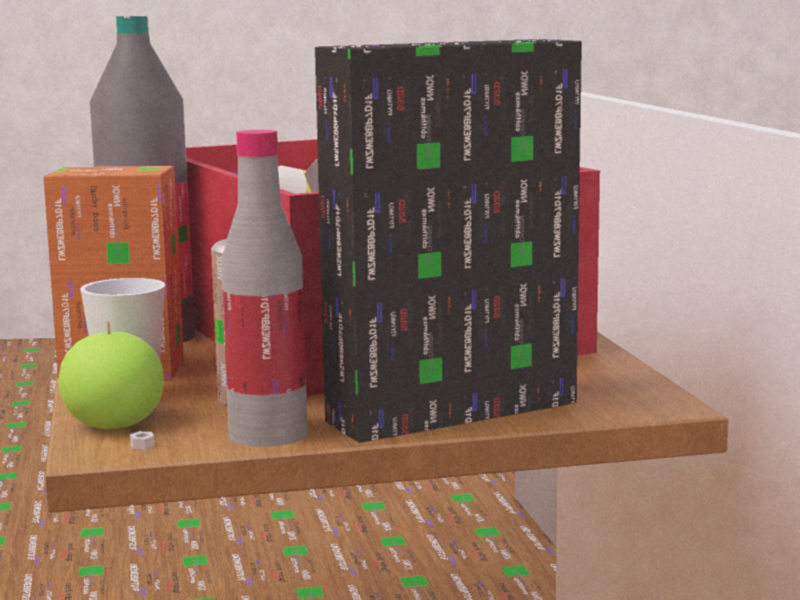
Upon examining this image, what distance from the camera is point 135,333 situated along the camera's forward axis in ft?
3.589

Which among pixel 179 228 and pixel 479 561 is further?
pixel 479 561

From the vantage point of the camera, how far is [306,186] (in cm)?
142.0

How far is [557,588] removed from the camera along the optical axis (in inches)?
81.37

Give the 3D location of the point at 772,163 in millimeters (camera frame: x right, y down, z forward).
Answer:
(362, -132, 1312)

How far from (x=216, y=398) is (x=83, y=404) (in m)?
0.139

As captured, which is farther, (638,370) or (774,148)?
(774,148)

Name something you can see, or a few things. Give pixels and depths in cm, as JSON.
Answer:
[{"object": "box", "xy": [112, 245], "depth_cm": 115.8}, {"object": "nut", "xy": [142, 440], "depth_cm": 100.1}]

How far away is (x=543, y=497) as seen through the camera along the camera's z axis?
2.505m

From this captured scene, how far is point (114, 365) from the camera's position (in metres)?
1.016

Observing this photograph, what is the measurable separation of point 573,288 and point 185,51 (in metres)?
2.976

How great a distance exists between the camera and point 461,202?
1012 millimetres

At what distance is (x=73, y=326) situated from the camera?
46.24 inches

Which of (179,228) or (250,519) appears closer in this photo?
(179,228)

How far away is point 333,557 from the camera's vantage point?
2.425 meters

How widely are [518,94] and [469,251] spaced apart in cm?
12.4

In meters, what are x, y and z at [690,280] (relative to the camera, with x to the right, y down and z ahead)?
(0.326, -0.022, 1.517)

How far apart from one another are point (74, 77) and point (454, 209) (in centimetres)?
307.6
